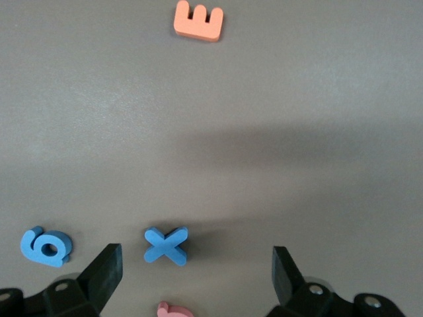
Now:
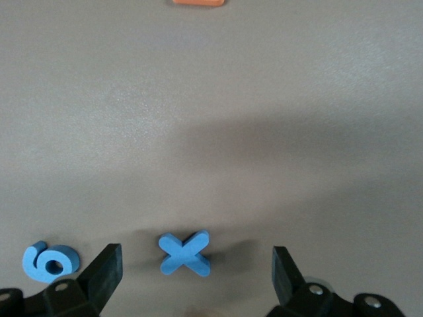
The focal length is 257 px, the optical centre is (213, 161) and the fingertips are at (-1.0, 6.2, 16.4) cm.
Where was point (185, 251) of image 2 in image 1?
[166, 243]
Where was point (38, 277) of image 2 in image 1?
[34, 257]
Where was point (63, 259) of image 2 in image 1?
[58, 243]
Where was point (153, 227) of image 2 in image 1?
[140, 220]
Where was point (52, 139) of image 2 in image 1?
[58, 138]
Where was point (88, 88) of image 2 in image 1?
[95, 97]
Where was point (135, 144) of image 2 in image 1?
[132, 149]
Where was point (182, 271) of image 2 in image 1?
[162, 260]
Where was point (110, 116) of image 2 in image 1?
[112, 123]
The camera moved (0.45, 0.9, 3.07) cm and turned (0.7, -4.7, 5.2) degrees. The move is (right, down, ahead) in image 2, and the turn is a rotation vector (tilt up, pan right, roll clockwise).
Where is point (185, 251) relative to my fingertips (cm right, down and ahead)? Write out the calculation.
Same point in image 1: (166, 243)
Lens distortion: small
Corrected for the turn = (166, 243) rotated by (-0.7, 4.7, -5.2) degrees = (195, 249)
Shift in x = 195 - 185 = 10 px
Pixels from centre = 195 - 213 = -18 px
Depth = (focal length × move right - pixels from centre × move ahead) / shift = (257 × 0.45 - (-18) × 3.07) / 10 = (115.65 - (-55.26)) / 10 = 170.91 / 10 = 17.1 cm
Right of the camera = (x - centre x) × depth / focal length = (185 - 213) × 17.1 / 257 = -1.9 cm
Down from the camera = (y - centre y) × depth / focal length = (251 - 161) × 17.1 / 257 = 6.0 cm
From the fingertips = (right, down, depth) - fingertips = (-1.9, 6.0, 17.1) - (-1.0, 6.2, 16.4) = (-0.9, -0.2, 0.7) cm
Between the fingers? maybe
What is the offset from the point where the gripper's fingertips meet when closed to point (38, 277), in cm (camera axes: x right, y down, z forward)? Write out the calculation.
Same point in image 1: (34, 257)
Lens distortion: small
Corrected for the turn = (34, 257) rotated by (-0.7, 4.7, -5.2) degrees = (72, 270)
Shift in x = 72 - 38 = 34 px
Pixels from centre = 72 - 213 = -141 px
Depth = (focal length × move right - pixels from centre × move ahead) / shift = (257 × 0.45 - (-141) × 3.07) / 34 = (115.65 - (-432.87)) / 34 = 548.52 / 34 = 16.1 cm
Right of the camera = (x - centre x) × depth / focal length = (38 - 213) × 16.1 / 257 = -11.0 cm
Down from the camera = (y - centre y) × depth / focal length = (277 - 161) × 16.1 / 257 = 7.3 cm
From the fingertips = (right, down, depth) - fingertips = (-11.0, 7.3, 16.1) - (-1.0, 6.2, 16.4) = (-10.0, 1.1, -0.3) cm
Between the fingers? no
